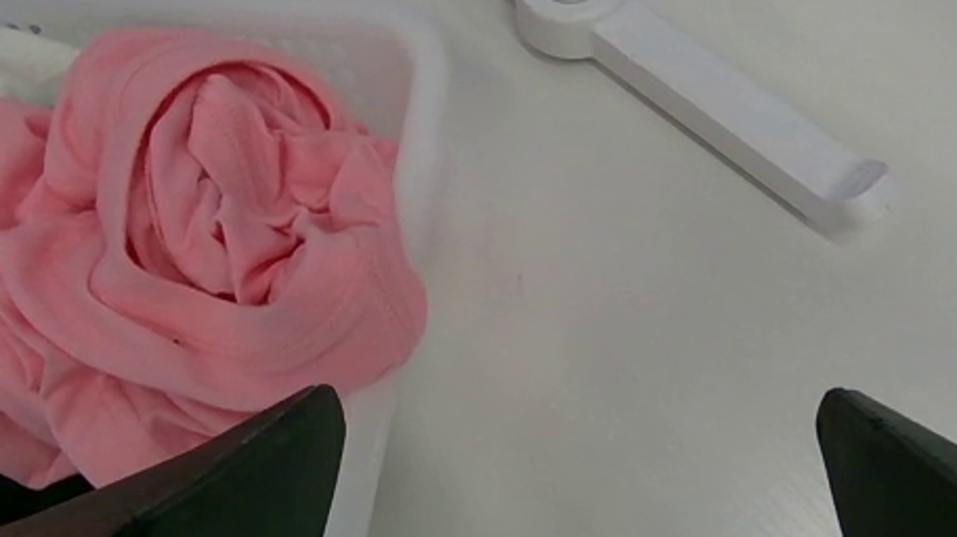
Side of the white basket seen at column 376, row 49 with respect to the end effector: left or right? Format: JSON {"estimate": "left"}
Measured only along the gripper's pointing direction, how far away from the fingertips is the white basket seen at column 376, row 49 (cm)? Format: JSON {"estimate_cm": 19.5}
